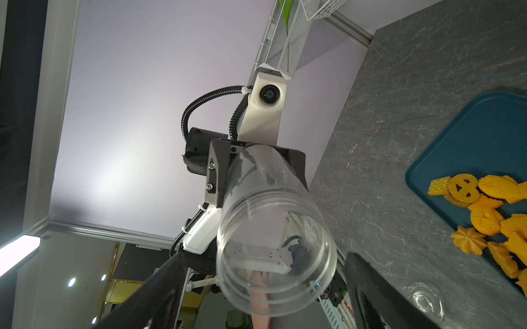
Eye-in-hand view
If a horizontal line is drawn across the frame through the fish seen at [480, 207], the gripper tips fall below it.
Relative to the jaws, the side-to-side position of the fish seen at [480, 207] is 14.2 inches right.
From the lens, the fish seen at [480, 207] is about 12.2 inches away.
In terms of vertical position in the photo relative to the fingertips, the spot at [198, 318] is further down.
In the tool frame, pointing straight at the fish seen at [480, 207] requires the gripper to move down.
